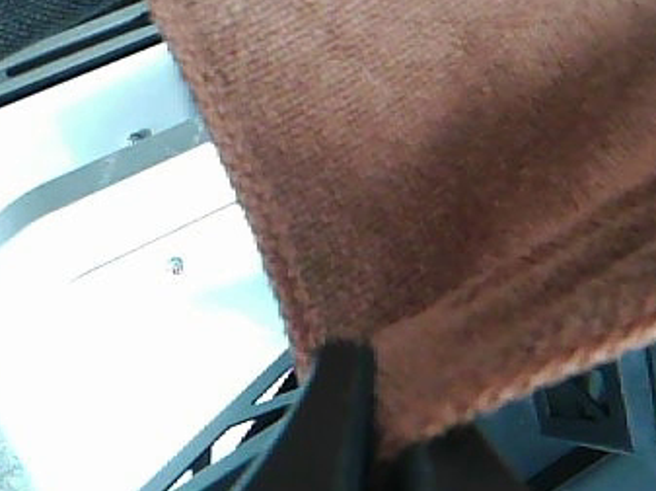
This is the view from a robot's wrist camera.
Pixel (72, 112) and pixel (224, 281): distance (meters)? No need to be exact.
0.15
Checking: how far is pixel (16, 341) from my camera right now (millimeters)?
476
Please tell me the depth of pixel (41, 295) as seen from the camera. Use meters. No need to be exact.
0.47
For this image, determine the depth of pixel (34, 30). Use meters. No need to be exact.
0.23
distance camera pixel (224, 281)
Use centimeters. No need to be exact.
50
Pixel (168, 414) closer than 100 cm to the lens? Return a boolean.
True
